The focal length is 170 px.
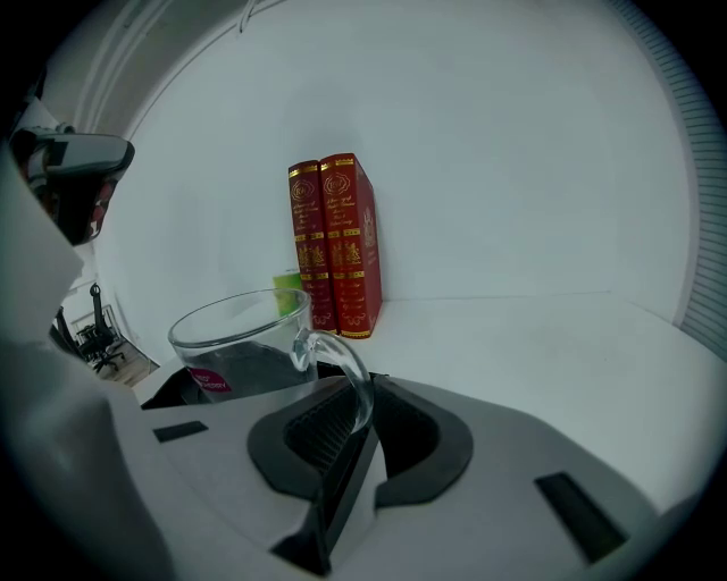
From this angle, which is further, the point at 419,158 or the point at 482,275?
the point at 482,275

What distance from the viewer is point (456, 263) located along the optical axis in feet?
1.245

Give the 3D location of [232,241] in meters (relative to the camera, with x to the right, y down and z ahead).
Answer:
(-0.420, -0.155, 0.458)

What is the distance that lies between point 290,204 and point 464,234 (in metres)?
0.436

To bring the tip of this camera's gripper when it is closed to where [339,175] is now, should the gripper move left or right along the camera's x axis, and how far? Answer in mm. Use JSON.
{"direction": "left", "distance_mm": 28}

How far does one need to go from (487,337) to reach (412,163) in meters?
0.386

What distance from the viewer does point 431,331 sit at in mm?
290

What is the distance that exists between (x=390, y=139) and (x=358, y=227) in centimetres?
27.9

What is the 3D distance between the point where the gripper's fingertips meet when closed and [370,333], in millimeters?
194

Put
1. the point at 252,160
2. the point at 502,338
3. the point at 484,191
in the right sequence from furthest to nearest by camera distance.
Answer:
the point at 252,160 → the point at 484,191 → the point at 502,338

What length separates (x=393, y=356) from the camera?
9.60 inches

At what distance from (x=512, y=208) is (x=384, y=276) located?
363 millimetres

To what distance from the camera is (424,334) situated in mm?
287

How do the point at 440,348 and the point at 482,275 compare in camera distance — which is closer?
the point at 440,348

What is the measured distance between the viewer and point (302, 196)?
225 millimetres

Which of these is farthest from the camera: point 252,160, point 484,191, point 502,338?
point 252,160

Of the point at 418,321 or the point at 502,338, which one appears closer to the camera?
the point at 502,338

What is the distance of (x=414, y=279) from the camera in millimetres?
412

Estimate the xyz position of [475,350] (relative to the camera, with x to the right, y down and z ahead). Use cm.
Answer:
(17.0, 9.3, 22.7)

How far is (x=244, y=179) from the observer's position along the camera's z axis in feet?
1.286

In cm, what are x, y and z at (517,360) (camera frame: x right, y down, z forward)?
(21.8, 10.1, 18.6)

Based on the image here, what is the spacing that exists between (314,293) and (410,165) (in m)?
0.347

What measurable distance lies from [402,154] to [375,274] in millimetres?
282

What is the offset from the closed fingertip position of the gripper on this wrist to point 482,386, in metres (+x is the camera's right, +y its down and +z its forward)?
(0.148, 0.063, 0.059)

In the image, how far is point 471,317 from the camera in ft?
1.026

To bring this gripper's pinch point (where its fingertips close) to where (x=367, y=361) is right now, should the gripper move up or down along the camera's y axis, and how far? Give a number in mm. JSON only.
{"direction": "down", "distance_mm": 52}

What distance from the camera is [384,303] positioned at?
42.7 centimetres
